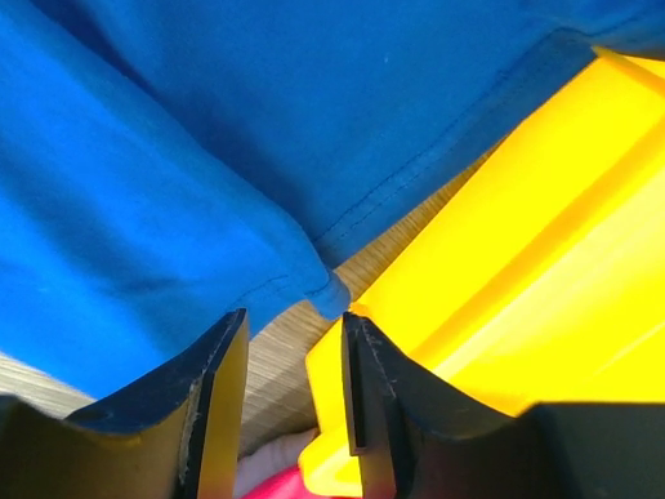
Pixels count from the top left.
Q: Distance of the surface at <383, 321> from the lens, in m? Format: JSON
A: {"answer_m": 0.202}
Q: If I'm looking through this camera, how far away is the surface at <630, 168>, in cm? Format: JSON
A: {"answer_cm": 14.5}
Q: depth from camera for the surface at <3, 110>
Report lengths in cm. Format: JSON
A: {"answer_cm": 13.3}
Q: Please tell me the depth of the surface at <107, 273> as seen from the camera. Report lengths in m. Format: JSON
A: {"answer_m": 0.172}
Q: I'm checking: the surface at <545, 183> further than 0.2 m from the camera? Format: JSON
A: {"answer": false}
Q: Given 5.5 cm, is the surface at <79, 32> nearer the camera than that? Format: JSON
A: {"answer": false}
